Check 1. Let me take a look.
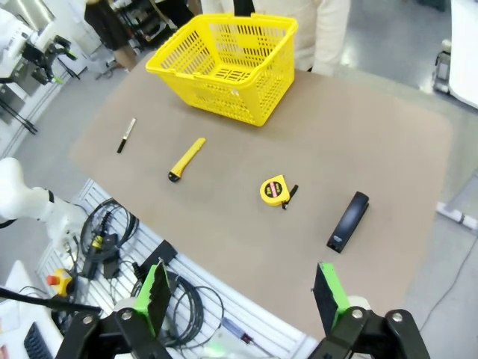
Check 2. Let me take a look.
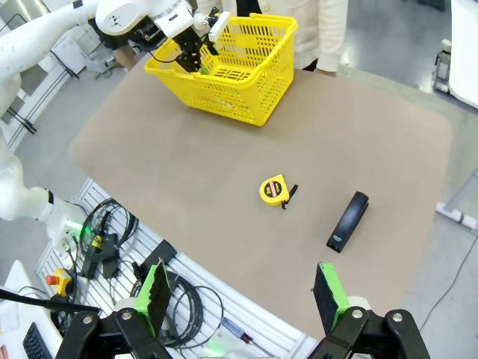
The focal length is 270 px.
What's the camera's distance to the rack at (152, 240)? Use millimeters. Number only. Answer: 719
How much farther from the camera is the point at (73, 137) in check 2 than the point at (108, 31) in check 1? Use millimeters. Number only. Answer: 658
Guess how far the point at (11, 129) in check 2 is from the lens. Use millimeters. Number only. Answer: 2895
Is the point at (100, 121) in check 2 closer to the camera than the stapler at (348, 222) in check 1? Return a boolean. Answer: False
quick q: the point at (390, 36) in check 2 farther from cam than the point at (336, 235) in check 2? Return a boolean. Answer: True
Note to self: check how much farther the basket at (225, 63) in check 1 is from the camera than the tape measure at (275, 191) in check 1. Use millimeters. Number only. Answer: 241
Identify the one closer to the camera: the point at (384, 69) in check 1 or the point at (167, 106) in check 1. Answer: point at (167, 106) in check 1
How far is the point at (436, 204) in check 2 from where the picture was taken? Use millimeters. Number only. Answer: 431
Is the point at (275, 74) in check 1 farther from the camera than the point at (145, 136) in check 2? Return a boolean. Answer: False
